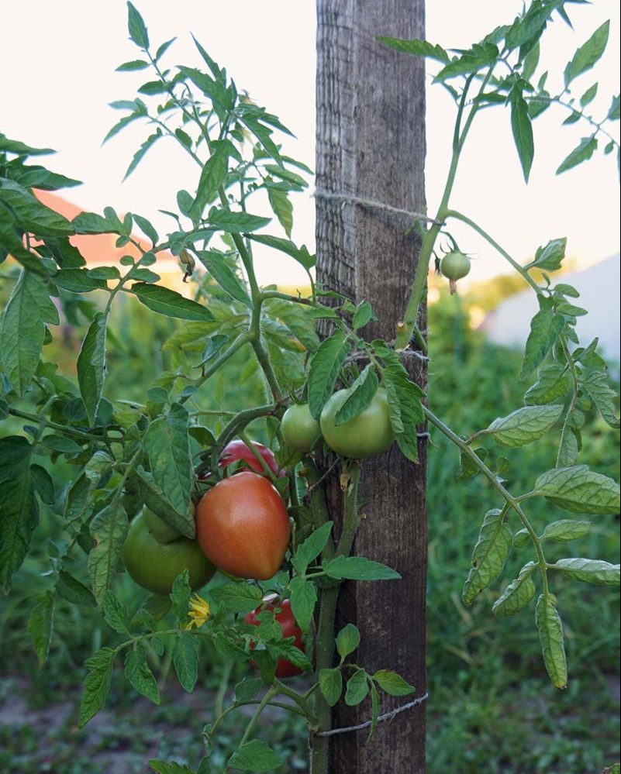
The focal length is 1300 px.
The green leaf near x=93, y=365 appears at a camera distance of 90.0 centimeters.
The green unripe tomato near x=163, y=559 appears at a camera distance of 99.1 centimeters.
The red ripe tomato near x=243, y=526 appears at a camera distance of 96.4 centimeters.
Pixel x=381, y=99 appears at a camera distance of 106.6 centimeters.
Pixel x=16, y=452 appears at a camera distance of 99.1 centimeters.
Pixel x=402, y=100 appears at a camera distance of 107.9 centimeters.
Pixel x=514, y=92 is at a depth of 93.5 centimeters.
